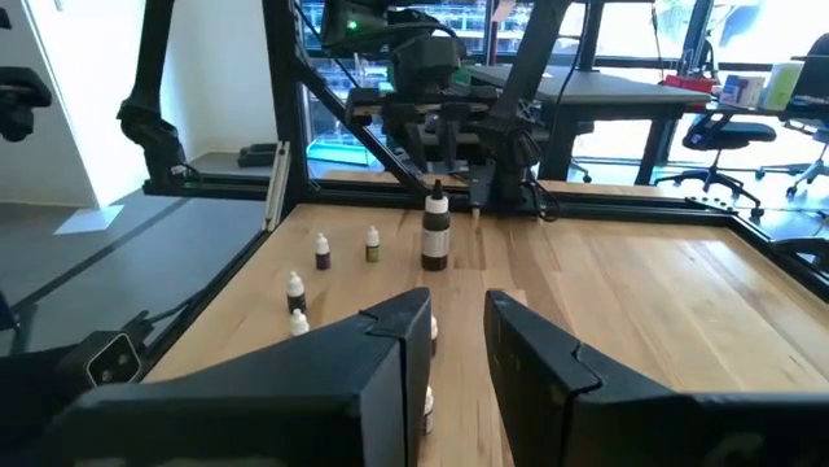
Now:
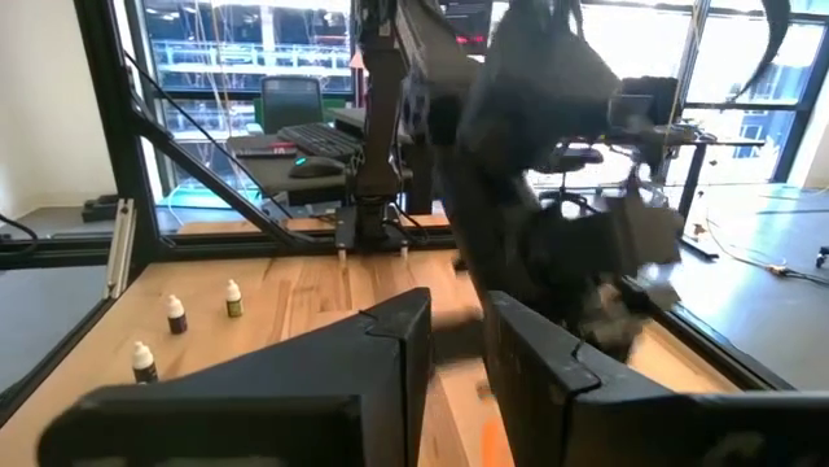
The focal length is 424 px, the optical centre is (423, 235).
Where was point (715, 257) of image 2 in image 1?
out of view
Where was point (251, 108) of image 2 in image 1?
[383, 68]
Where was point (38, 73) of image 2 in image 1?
[213, 33]
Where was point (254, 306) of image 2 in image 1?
[391, 254]
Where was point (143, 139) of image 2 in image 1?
[302, 85]
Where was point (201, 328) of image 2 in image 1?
[343, 268]
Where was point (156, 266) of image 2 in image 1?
[303, 206]
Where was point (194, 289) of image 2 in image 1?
[337, 231]
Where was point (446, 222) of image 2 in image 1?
[585, 190]
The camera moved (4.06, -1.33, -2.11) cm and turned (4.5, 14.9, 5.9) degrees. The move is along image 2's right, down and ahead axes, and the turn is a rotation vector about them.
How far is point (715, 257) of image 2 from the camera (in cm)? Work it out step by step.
In image 1: out of view, so can't triangulate
Depth ≈ 294.8 cm
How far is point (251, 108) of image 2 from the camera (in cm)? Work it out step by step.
In image 1: (383, 68)
Lens distortion: small
Corrected for the turn = (383, 68) rotated by (-4.5, -14.9, -5.9) degrees = (253, 107)
Parallax in x = 253 − 251 = 2 px, too small to triangulate
Depth ≈ 336.5 cm
